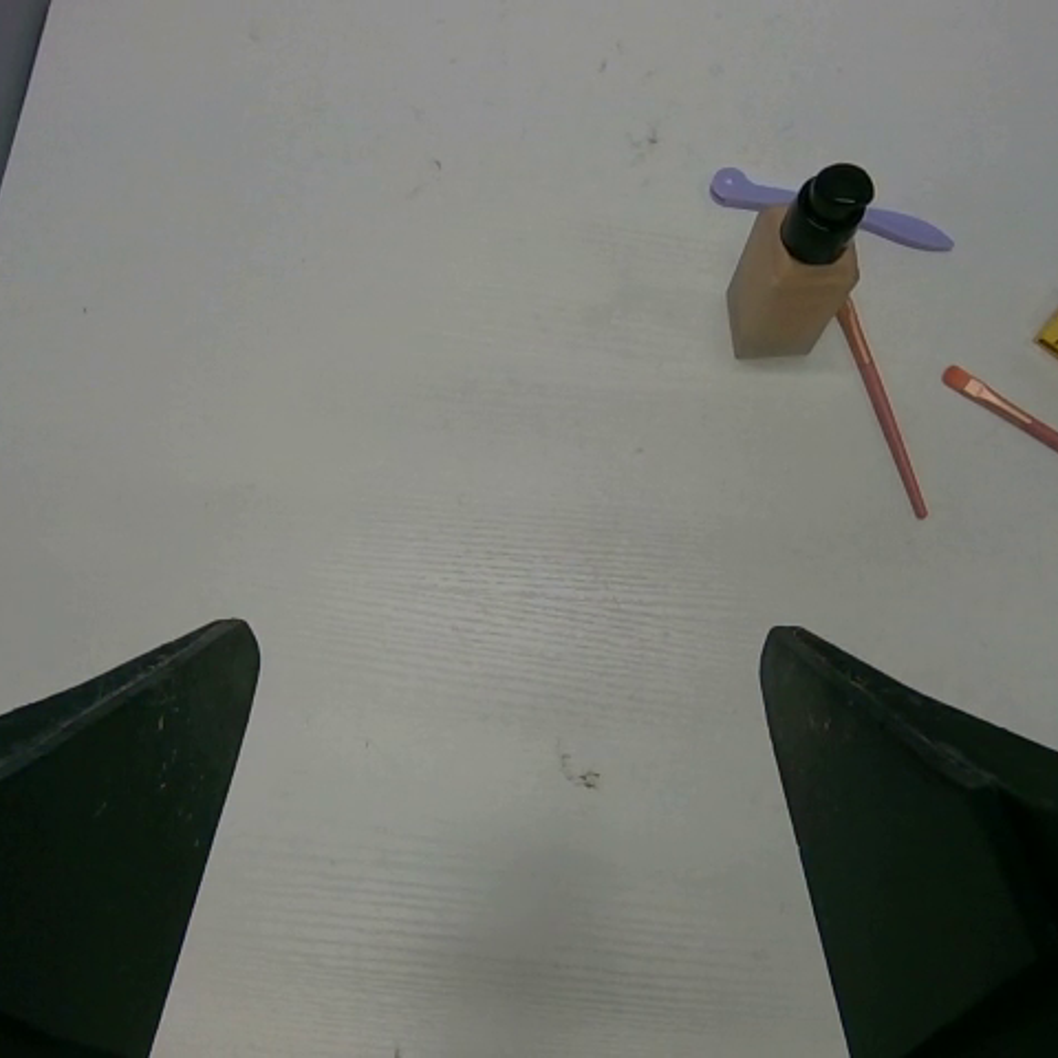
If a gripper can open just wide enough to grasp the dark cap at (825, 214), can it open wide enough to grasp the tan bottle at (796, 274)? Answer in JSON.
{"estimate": "no"}
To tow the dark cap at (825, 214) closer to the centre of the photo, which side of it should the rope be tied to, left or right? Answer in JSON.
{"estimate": "left"}
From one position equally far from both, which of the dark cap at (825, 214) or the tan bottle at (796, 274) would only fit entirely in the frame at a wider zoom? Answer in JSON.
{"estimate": "the tan bottle"}
